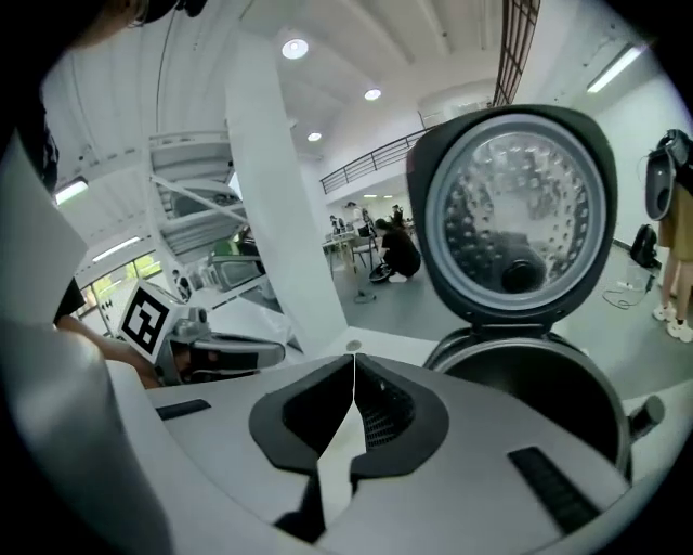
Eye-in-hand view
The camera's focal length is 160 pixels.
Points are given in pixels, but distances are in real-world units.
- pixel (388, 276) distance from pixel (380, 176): 4.8 meters
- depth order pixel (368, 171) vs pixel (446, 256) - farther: pixel (368, 171)
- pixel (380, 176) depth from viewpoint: 5.4 meters
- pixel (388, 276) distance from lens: 2.3 meters
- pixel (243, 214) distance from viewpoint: 0.8 meters
